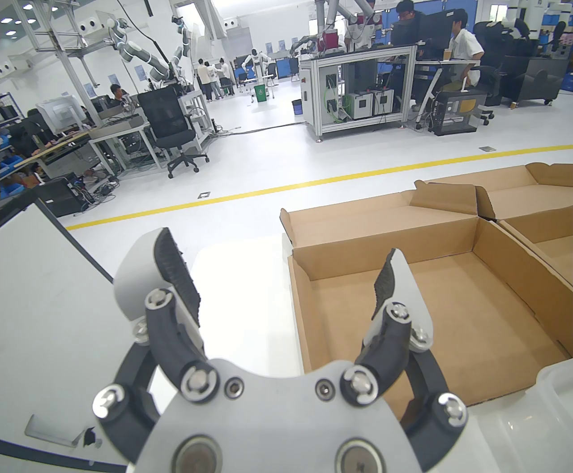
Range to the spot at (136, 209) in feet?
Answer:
7.9 ft.
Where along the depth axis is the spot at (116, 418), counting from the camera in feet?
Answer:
0.2 ft.
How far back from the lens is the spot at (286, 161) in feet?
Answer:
8.6 ft.
